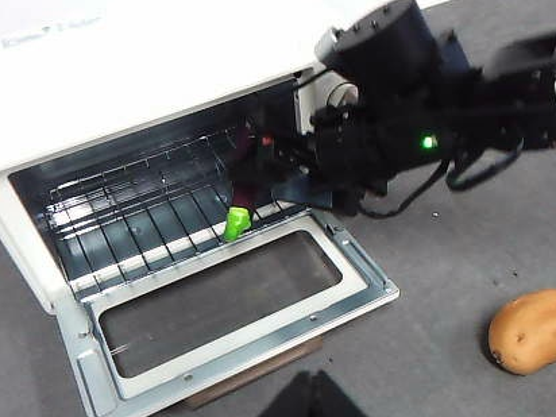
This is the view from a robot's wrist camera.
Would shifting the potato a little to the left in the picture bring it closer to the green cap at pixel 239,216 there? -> yes
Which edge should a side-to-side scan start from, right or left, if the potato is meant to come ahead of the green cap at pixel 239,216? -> right
